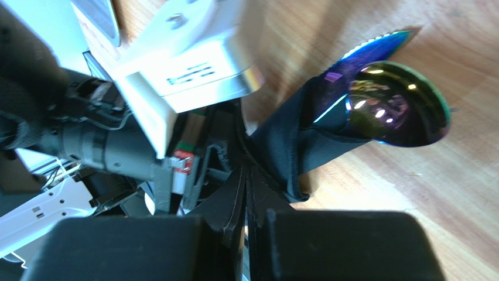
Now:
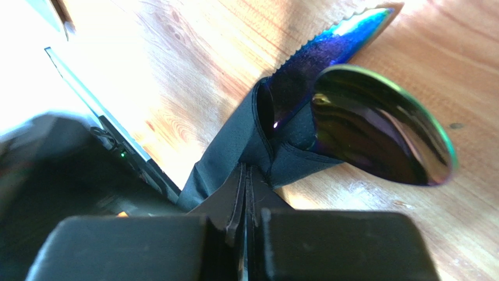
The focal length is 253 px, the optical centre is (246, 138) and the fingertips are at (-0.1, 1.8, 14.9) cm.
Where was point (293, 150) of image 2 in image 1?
[326, 136]
